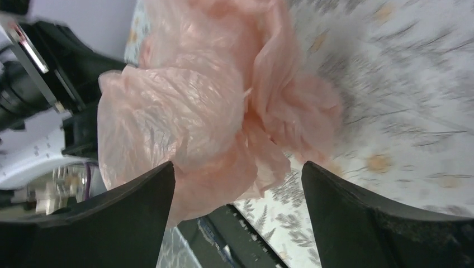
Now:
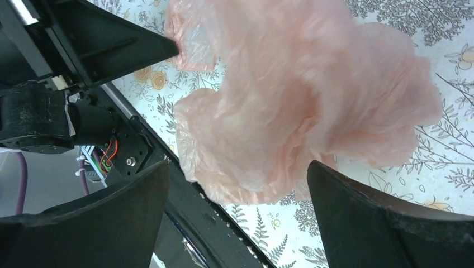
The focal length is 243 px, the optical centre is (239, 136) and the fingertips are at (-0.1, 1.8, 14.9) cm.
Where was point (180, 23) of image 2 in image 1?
[148, 52]
